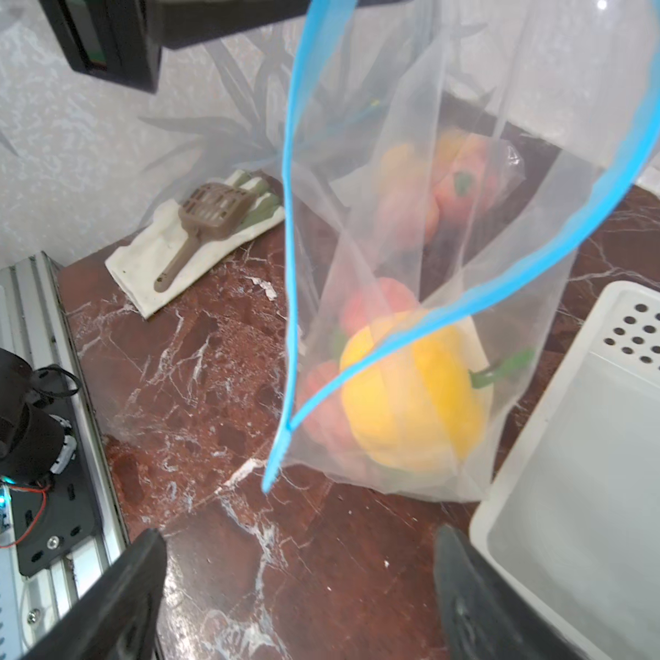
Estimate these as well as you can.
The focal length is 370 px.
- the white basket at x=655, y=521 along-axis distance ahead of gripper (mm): 136
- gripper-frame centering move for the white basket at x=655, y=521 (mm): right: 277, down: 162
